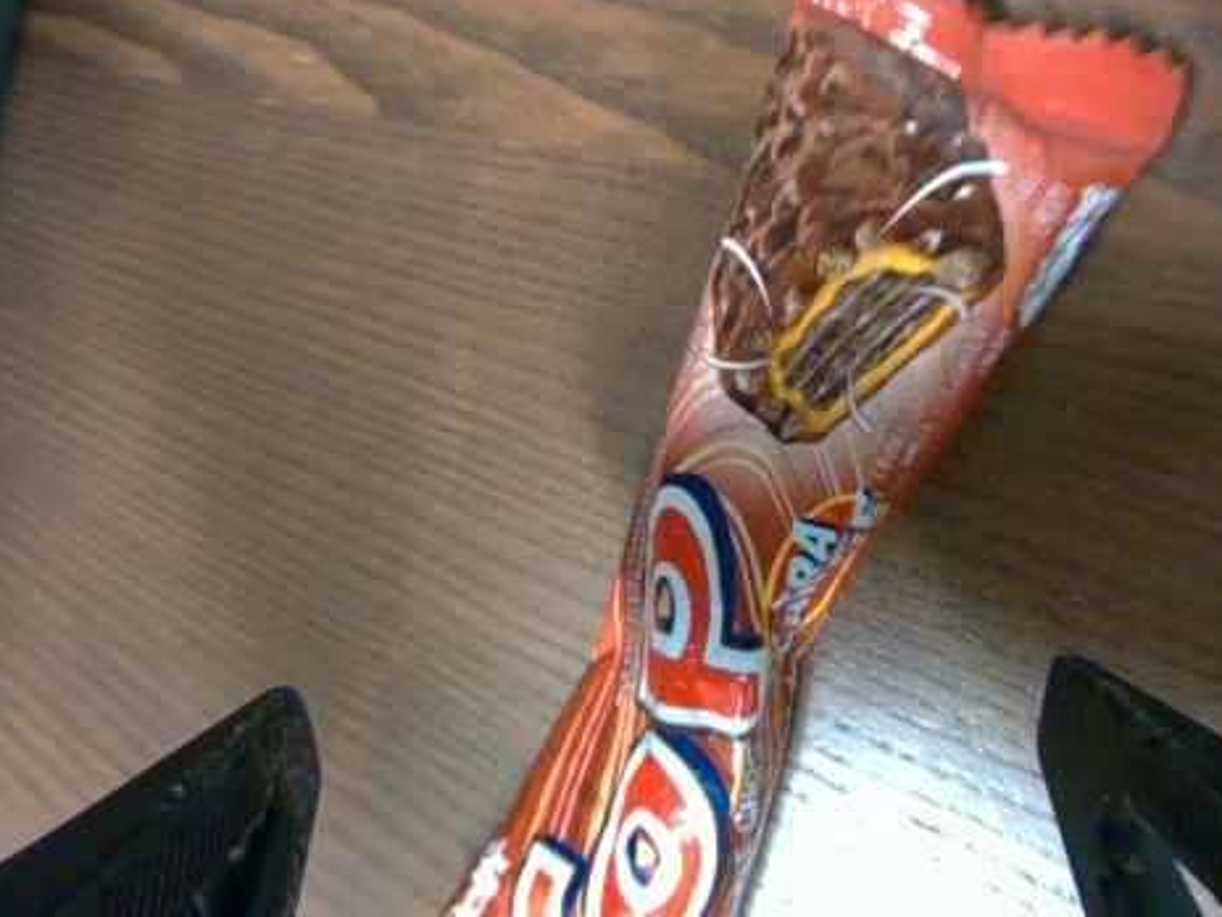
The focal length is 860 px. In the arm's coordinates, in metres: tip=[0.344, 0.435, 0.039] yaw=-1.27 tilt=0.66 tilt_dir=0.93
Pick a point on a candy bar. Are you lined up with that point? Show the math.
Candy bar: pixel (838, 364)
Spot straight below the gripper: (712, 720)
Gap right in the picture ≈ 0.017 m
Gap up in the picture ≈ 0.045 m
Picture right, in the arm's axes = (cos(yaw), sin(yaw)) = (cos(-1.27), sin(-1.27)) = (0.296, -0.955)
Picture up, in the arm's axes = (-sin(yaw), cos(yaw)) = (0.955, 0.296)
Move = gap right × picture right + gap up × picture up = 0.017 × (0.296, -0.955) + 0.045 × (0.955, 0.296) = (0.048, -0.003) m
Goal = tip + move = (0.344, 0.435) + (0.048, -0.003) = (0.392, 0.432) m
Distance to move = √(0.048² + (-0.003)²) = 0.048 m
Lined up (within 0.02 m)? 0.048 ≥ 0.02, so no
